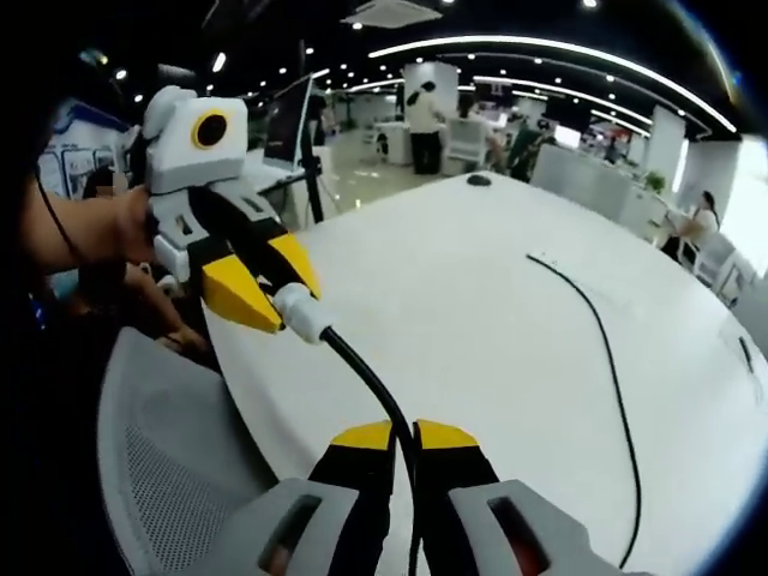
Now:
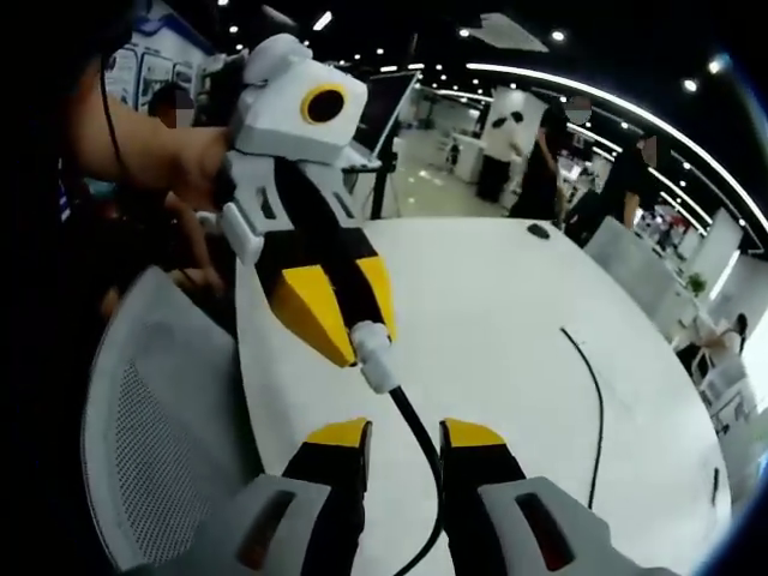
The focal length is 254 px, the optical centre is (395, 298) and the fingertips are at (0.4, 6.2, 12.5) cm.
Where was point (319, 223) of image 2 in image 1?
[232, 224]
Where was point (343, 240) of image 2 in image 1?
[255, 230]
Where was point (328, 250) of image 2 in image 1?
[242, 242]
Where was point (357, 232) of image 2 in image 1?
[267, 221]
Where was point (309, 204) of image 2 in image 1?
[220, 213]
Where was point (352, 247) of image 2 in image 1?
[263, 233]
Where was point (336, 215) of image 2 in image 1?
[246, 213]
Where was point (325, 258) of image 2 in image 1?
[241, 249]
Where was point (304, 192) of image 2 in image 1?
[215, 206]
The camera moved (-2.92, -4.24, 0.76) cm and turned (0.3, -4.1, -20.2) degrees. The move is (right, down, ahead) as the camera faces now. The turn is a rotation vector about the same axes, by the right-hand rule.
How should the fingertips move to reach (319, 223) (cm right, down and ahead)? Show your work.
Same point in image 1: (232, 224)
Lens distortion: too large to triangulate
Estimated depth ~ 13.7 cm
Right of the camera ~ -4.3 cm
Down from the camera ~ -4.3 cm
From the fingertips = (right, down, depth) - fingertips = (-4.3, -4.3, 13.7) - (0.4, 6.2, 12.5) = (-4.7, -10.5, 1.2) cm
Between the fingers? no
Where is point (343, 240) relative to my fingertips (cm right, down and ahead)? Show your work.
Same point in image 1: (255, 230)
Lens distortion: too large to triangulate
Estimated depth ~ 13.2 cm
Right of the camera = (x - centre x) * depth / focal length = (343 - 395) * 13.2 / 254 = -2.7 cm
Down from the camera = (y - centre y) * depth / focal length = (240 - 298) * 13.2 / 254 = -3.0 cm
From the fingertips = (right, down, depth) - fingertips = (-2.7, -3.0, 13.2) - (0.4, 6.2, 12.5) = (-3.1, -9.2, 0.7) cm
Between the fingers? no
